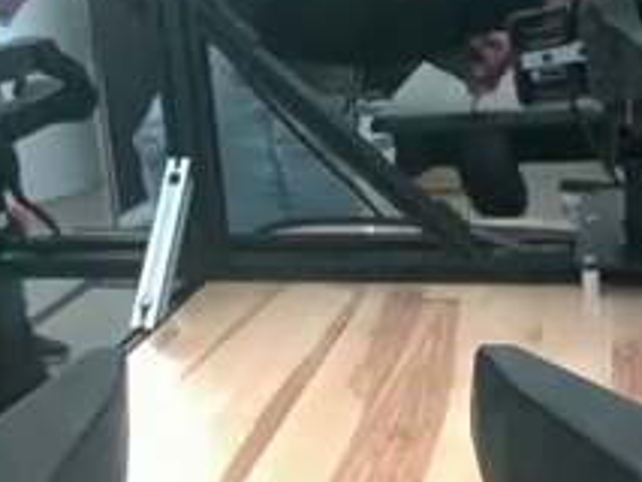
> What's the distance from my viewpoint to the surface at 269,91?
About 78.1 cm.
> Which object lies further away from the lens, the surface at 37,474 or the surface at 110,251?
It would be the surface at 110,251.
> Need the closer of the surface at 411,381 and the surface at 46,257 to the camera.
the surface at 411,381
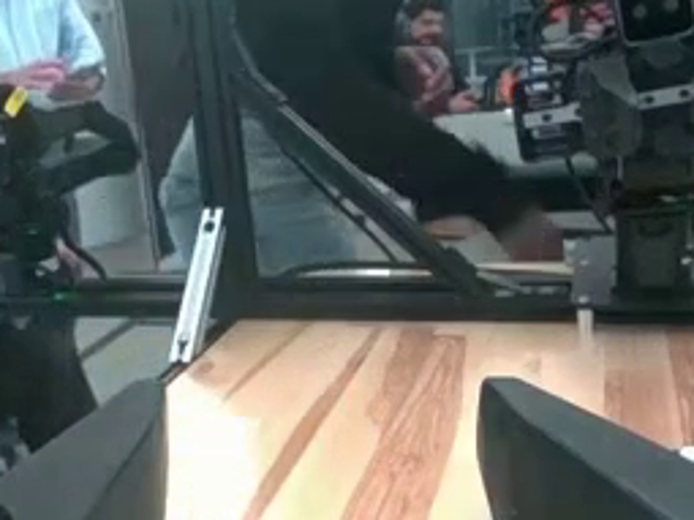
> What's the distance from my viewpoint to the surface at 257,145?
About 81.4 cm.
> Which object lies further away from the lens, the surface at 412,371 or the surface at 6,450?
It would be the surface at 6,450.
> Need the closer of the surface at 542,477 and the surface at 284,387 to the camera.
the surface at 542,477
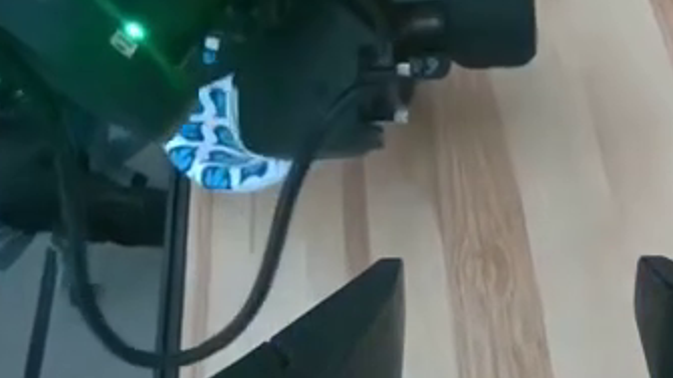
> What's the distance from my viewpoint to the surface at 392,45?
About 25.1 cm.
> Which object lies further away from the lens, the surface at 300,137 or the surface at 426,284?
It would be the surface at 426,284.
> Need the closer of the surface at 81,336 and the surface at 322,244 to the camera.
the surface at 322,244
